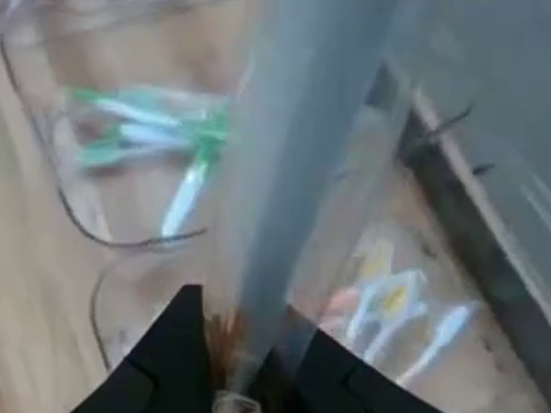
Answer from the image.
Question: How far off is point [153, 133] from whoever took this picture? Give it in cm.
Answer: 42.6 cm

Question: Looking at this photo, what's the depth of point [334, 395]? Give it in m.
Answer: 0.069 m

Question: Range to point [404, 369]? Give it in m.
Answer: 0.407 m

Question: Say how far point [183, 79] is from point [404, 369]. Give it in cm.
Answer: 26.3 cm

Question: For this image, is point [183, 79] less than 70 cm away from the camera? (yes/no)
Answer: yes

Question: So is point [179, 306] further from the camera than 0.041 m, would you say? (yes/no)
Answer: yes

